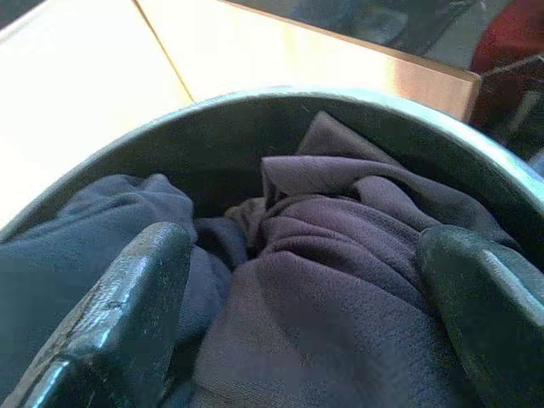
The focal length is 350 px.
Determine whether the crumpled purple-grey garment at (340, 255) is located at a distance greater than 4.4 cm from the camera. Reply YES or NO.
YES
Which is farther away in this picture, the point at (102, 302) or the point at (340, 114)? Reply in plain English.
It's the point at (340, 114).
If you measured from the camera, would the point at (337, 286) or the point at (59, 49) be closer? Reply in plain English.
That would be the point at (337, 286).
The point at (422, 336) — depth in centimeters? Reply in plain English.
About 8.4 cm.
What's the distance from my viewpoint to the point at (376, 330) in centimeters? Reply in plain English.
It's about 8.5 cm away.
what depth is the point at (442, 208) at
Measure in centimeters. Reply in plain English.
It's 11.9 cm away.
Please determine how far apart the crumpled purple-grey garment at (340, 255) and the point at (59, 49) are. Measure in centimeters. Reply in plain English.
My estimate is 99.3 cm.
